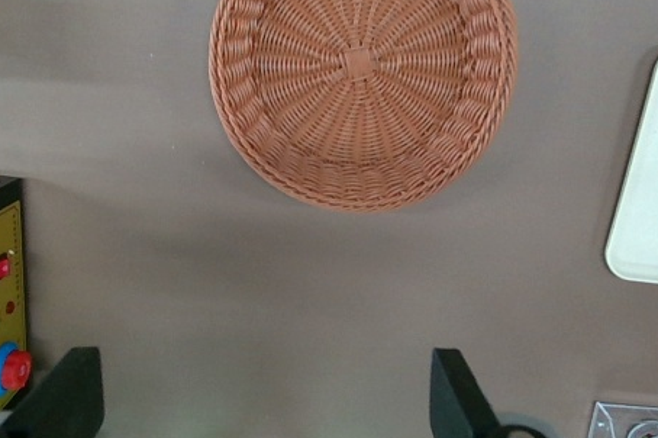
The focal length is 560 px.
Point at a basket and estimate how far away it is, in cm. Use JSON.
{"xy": [364, 57], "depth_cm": 57.8}
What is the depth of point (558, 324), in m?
0.661
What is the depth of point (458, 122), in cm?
57.5
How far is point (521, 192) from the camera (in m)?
0.621
